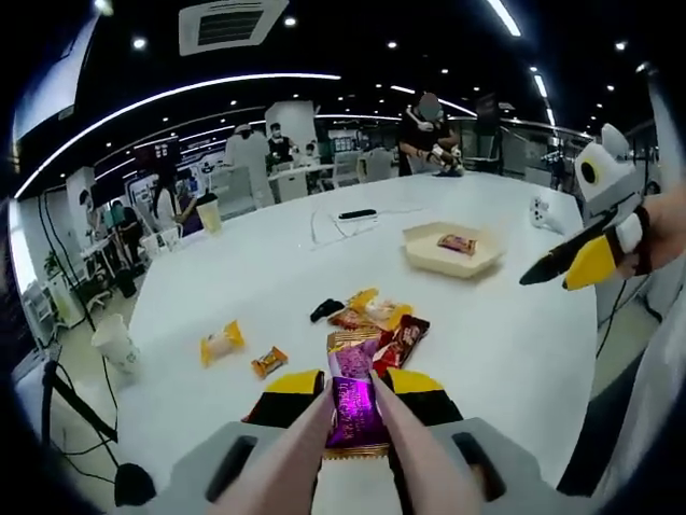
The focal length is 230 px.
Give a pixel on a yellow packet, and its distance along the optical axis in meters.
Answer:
(220, 344), 0.250 meters

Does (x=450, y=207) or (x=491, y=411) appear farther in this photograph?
(x=450, y=207)

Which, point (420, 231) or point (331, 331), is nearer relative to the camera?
point (331, 331)

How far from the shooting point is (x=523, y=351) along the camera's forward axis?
0.631ft

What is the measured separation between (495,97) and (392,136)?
401.2 centimetres

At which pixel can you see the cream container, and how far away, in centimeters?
[451,250], 43.2 centimeters

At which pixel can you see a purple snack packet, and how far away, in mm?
(351, 403), 86 mm

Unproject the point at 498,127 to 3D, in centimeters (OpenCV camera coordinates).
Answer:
(141.1, -121.2, 148.0)

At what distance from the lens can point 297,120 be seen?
4.87 m

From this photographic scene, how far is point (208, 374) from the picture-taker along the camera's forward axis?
0.731 ft

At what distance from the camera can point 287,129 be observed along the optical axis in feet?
15.86

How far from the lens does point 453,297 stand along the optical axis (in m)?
0.31

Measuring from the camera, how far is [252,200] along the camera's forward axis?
171.1 cm

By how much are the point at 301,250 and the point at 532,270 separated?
1.481ft

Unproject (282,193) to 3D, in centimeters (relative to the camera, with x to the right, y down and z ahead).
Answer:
(-77.0, -81.8, 276.0)

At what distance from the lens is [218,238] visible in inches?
27.58

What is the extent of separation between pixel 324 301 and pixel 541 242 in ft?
1.85

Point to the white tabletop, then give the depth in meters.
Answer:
[506,322], 0.241 meters

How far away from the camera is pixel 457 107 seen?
413.1cm

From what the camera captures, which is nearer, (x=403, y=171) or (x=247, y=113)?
(x=403, y=171)

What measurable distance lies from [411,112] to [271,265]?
1.73m
